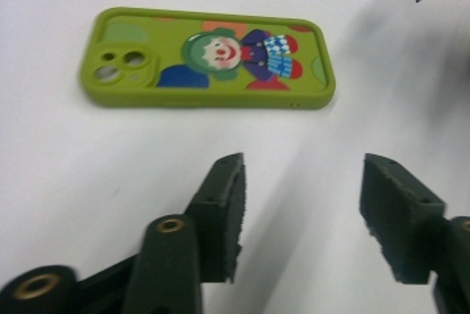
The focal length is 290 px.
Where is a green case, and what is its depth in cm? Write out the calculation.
Pixel: (169, 58)
Edge pixels: (85, 57), (328, 59)
Size in the image = √((328 − 85)² + (59 − 57)²) = 243 px
Physical size ≈ 14.7 cm
Depth = focal length × physical size / size in the image = 290 × 14.7 / 243 = 17.5 cm
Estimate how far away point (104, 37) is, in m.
0.173
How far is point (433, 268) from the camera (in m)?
0.070
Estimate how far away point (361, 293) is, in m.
0.133
